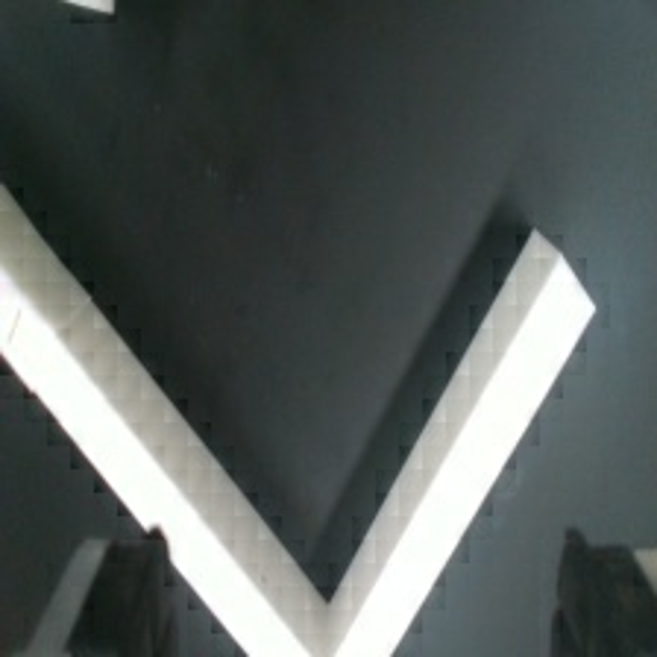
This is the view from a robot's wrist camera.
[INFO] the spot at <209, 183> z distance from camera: 8 inches
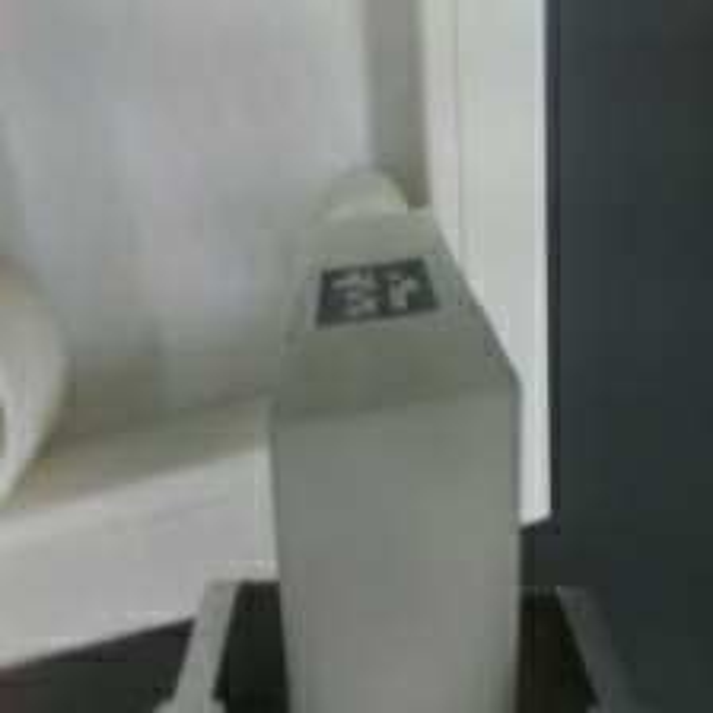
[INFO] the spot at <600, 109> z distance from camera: 6 inches
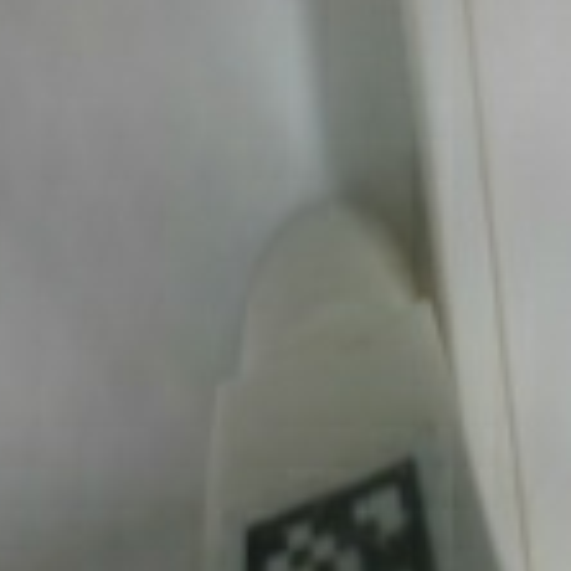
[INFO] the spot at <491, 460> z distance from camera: 5 inches
